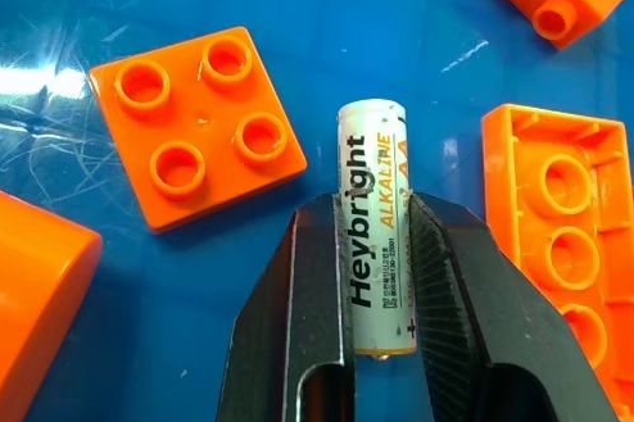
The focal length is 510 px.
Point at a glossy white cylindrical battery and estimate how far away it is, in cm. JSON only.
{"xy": [374, 219], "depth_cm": 9.9}
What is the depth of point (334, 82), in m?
0.12
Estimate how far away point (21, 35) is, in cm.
10.7
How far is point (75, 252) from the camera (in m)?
0.07
